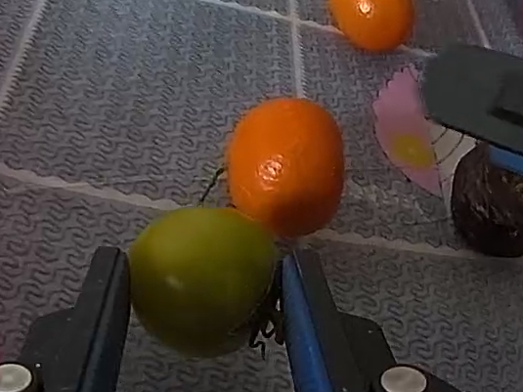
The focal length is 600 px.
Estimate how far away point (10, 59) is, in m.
0.20
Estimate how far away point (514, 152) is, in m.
0.10
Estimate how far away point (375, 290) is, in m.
0.17
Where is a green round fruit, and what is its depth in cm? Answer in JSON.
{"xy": [204, 265], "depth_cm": 11.2}
